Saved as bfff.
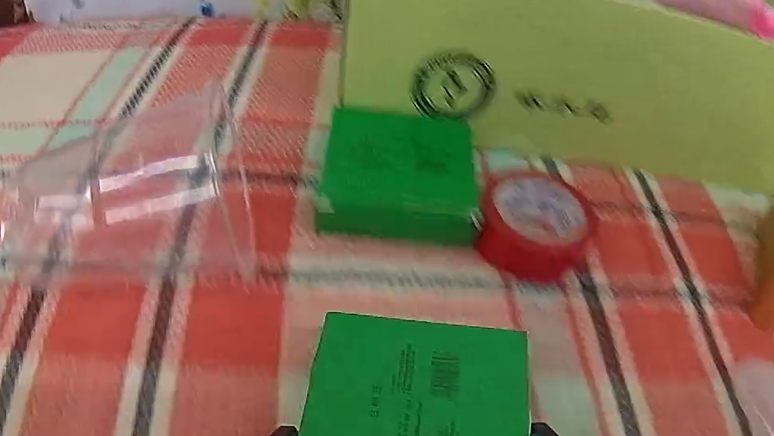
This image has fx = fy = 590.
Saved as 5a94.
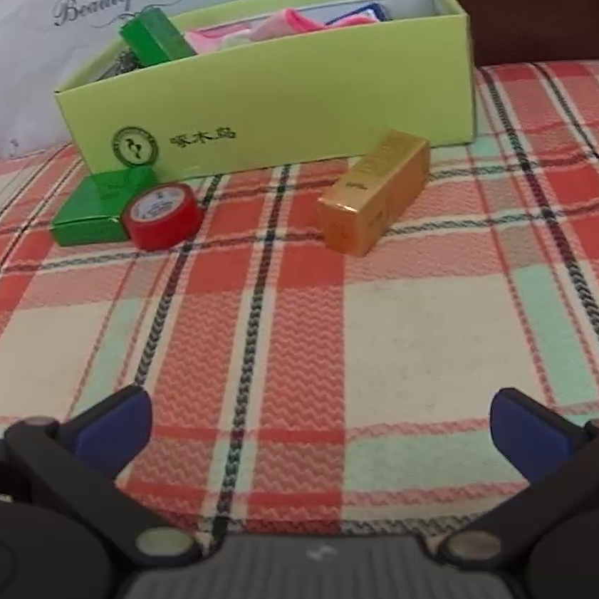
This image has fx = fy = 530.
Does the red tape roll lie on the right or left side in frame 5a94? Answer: left
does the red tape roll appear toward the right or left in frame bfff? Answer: right
